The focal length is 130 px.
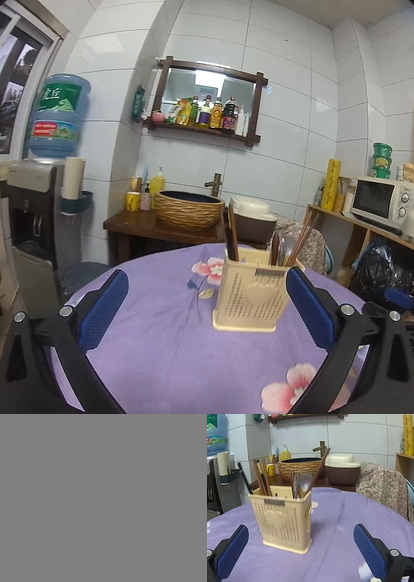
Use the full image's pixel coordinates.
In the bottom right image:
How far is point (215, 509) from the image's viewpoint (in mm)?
864

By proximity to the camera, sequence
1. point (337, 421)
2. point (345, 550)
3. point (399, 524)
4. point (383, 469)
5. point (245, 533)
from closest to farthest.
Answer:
point (245, 533), point (345, 550), point (399, 524), point (383, 469), point (337, 421)

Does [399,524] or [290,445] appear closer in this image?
[399,524]

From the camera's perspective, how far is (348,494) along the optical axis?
0.633 m

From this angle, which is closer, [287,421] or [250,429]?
[250,429]

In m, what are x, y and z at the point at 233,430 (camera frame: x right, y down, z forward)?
(-0.643, -0.560, 0.853)

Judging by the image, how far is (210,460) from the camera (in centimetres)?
70.2

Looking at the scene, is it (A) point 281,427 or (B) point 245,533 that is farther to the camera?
(A) point 281,427

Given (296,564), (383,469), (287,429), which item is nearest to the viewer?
(296,564)

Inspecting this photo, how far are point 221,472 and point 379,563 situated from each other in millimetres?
1003

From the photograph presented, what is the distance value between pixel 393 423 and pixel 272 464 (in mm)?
1255

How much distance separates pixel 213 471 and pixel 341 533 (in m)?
0.911

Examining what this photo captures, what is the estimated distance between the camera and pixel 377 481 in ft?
2.428

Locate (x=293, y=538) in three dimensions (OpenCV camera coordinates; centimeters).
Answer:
(-3.9, 9.7, 30.4)

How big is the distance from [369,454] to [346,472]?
1.881ft

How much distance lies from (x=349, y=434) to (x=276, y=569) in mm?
1192

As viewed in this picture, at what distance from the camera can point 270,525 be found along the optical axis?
0.309 meters

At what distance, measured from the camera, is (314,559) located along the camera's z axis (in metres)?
0.297

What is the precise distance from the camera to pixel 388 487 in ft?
2.441

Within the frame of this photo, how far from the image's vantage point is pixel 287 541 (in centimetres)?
31.6

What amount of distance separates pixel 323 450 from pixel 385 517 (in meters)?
0.859

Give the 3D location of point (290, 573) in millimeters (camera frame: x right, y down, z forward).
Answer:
(-41, 171, 258)

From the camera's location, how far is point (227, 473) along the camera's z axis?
79.6 centimetres
